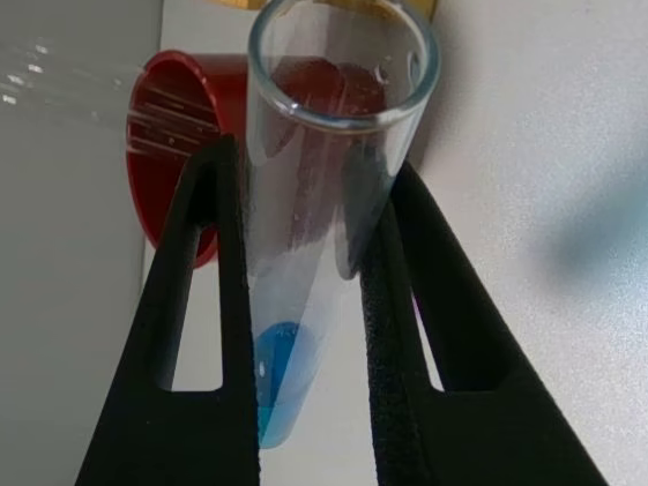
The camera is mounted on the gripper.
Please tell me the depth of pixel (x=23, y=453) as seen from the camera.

53.1 cm

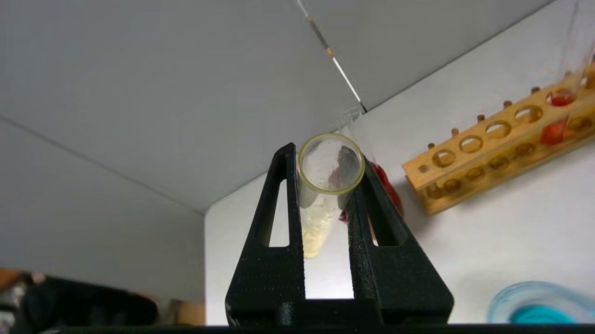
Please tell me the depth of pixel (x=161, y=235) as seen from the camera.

69.3 cm

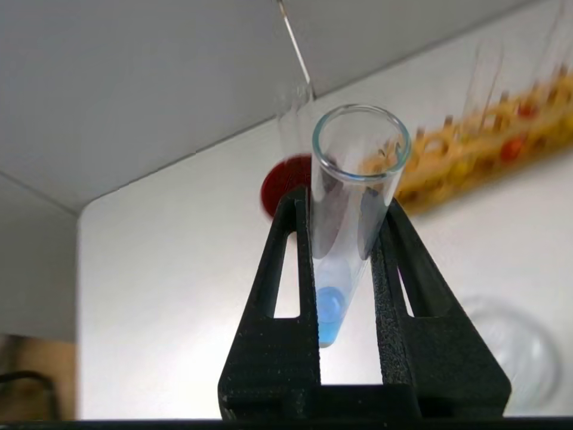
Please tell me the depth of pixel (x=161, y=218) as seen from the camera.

54.9 cm

